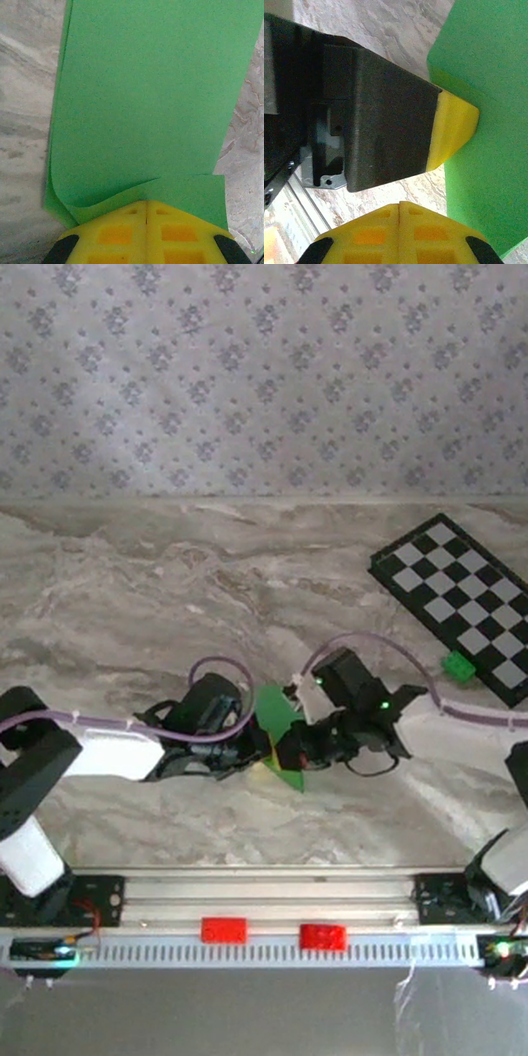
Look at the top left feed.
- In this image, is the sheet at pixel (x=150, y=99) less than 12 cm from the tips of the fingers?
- Yes
